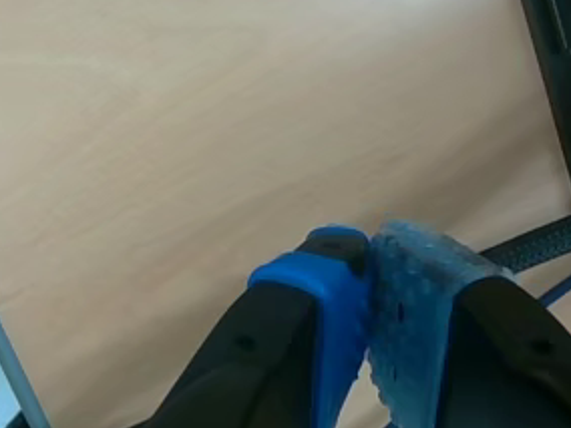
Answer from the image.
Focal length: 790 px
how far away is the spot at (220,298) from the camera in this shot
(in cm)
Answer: approx. 31.2 centimeters
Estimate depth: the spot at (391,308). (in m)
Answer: approx. 0.122 meters
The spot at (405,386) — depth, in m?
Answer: approx. 0.119 meters
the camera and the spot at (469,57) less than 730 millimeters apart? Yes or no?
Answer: yes
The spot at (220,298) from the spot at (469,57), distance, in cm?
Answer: approx. 13.7 centimeters
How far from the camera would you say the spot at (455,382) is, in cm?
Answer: approx. 10.5 centimeters
